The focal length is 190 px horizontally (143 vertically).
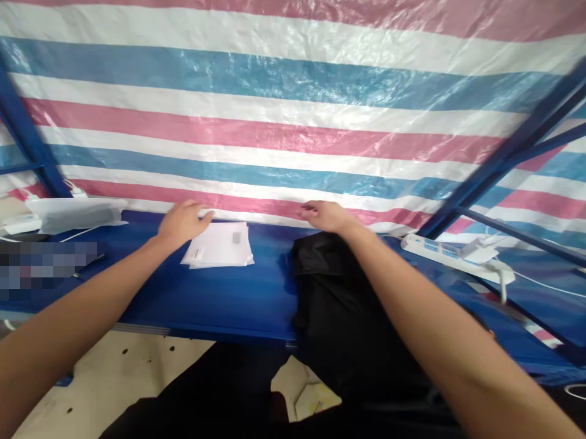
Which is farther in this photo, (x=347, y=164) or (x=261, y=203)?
(x=261, y=203)

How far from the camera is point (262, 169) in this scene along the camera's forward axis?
1.718 ft

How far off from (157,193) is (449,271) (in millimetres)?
907

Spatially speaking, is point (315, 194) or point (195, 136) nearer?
point (195, 136)

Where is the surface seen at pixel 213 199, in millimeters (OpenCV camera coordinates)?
(-257, -86, 584)

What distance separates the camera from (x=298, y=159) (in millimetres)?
513

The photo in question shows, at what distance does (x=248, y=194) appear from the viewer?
574mm

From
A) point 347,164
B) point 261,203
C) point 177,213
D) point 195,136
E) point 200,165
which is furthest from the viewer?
point 261,203

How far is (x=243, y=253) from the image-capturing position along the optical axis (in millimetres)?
435

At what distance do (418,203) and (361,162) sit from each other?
26.1 cm

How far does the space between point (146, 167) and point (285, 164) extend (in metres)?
0.403

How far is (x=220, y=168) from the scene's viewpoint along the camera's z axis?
502 millimetres

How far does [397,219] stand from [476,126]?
1.106 ft

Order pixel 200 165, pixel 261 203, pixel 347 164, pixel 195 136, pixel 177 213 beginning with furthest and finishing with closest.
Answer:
pixel 261 203
pixel 347 164
pixel 200 165
pixel 195 136
pixel 177 213

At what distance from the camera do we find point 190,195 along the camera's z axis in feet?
1.856

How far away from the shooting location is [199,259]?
0.387 m

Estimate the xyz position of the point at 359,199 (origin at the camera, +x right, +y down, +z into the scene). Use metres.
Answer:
(0.180, -0.074, 0.596)

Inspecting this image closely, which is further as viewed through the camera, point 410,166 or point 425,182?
point 425,182

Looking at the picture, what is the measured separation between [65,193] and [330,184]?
749 millimetres

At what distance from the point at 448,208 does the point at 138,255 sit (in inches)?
31.04

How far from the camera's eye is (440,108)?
47.8 cm

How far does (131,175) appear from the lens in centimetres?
50.3

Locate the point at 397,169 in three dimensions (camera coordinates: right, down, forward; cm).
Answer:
(24.9, -16.3, 53.9)
